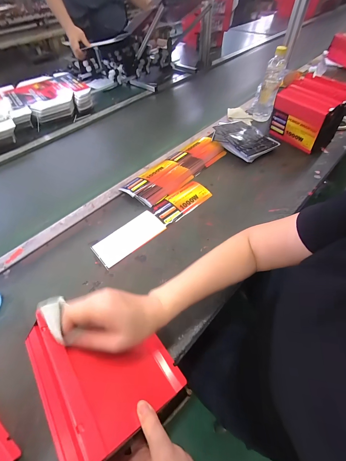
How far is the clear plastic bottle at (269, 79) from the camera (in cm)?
73.9
